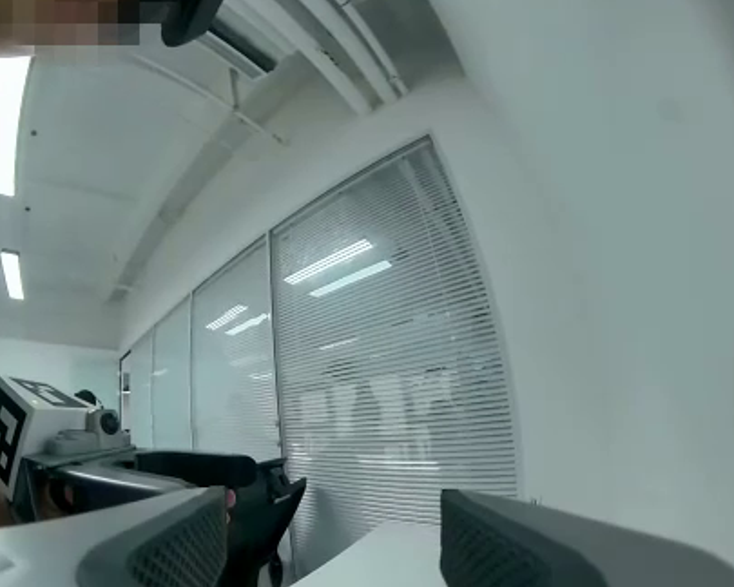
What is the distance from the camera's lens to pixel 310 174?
1671mm

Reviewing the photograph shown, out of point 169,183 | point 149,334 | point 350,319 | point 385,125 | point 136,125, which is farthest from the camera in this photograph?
point 149,334

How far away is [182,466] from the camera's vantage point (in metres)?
0.152

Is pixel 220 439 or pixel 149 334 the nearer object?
pixel 220 439

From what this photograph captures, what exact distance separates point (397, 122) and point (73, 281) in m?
4.822

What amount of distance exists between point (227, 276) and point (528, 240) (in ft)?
6.191

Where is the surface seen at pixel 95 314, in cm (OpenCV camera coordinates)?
(-450.6, 11.2, 329.1)

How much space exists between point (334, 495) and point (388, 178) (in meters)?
1.542

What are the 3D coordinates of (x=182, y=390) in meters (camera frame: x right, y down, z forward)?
(-1.622, 0.803, 1.958)

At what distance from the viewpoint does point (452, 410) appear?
92.2 centimetres

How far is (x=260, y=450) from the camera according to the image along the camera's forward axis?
1.314 metres

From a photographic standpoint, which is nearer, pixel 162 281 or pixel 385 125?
pixel 385 125

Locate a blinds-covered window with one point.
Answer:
[383,383]

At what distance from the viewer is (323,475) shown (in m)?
1.080

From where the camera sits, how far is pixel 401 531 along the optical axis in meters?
0.763

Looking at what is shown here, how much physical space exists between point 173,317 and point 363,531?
8.426 ft

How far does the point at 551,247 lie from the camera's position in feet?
2.989

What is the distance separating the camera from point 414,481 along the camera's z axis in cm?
89.5
